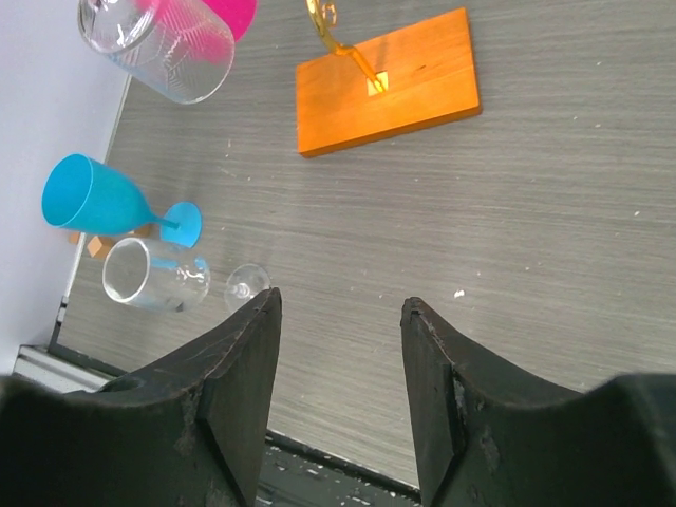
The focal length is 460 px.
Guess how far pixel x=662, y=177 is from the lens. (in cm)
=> About 38.9 cm from the camera.
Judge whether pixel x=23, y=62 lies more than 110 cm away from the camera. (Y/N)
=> N
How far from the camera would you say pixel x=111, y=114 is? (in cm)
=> 81.6 cm, roughly.
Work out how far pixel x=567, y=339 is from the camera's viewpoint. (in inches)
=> 15.7 in, roughly.
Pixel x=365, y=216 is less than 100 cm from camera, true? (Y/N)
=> Y
